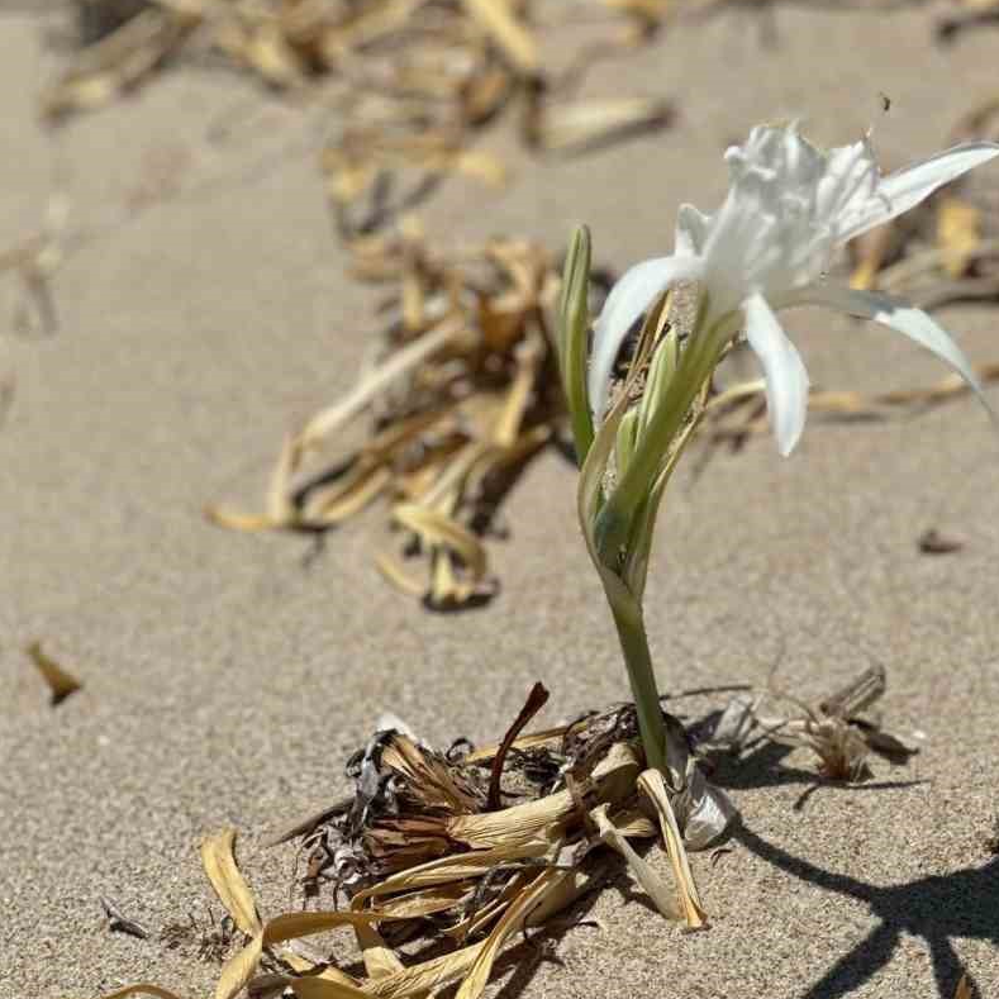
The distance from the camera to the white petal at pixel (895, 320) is 0.76m.
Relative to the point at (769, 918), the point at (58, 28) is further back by 0.55m.
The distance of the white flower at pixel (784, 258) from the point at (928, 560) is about 0.24m.
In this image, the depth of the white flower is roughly 0.77m.
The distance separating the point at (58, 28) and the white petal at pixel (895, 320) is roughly 0.75m.
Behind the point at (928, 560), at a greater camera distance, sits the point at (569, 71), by 0.31m.
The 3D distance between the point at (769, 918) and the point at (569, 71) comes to 0.55m.
